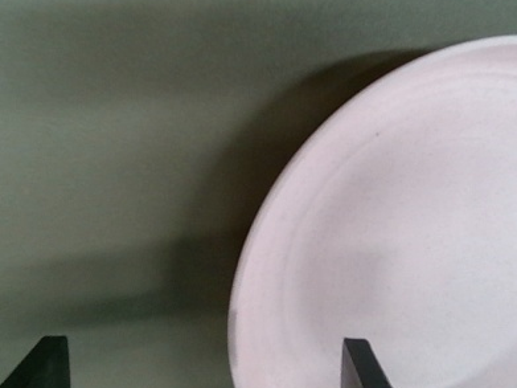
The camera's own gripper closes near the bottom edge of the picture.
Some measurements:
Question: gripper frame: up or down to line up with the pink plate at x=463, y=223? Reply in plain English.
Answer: To aim directly at the pink plate at x=463, y=223, the end effector must shift, in its own frame, up.

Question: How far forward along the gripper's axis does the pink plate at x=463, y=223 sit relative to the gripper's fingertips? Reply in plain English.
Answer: Ignoring sideways offset, the pink plate at x=463, y=223 is ahead of the fingertips along the gripper's axis by 5.1 centimeters.

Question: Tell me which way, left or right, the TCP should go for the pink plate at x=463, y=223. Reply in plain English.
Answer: To center on the pink plate at x=463, y=223, the arm must translate right.

